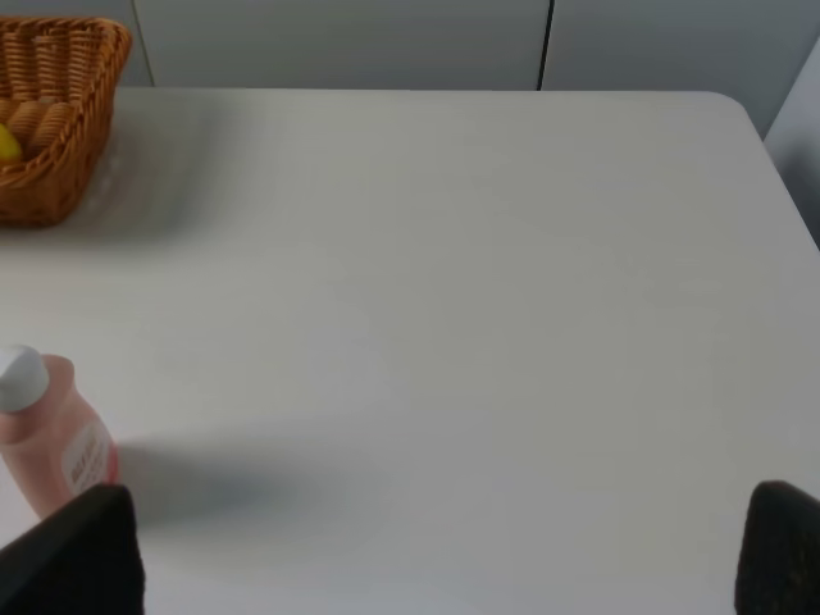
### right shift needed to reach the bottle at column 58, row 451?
No.

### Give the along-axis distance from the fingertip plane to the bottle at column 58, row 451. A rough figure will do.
0.21 metres.

